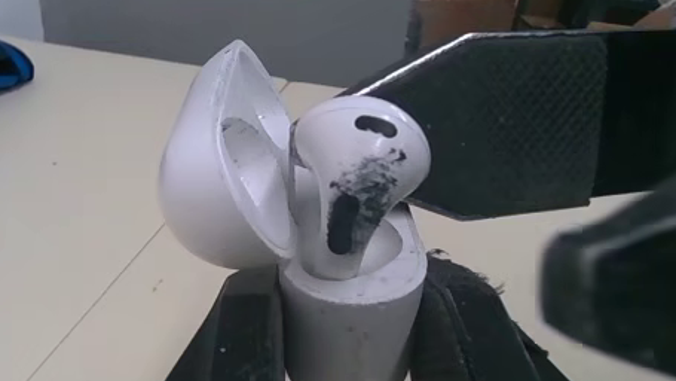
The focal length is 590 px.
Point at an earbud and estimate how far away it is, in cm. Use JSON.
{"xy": [364, 151], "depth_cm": 7.0}
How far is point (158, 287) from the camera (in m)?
0.30
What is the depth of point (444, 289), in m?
0.07
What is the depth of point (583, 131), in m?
0.09
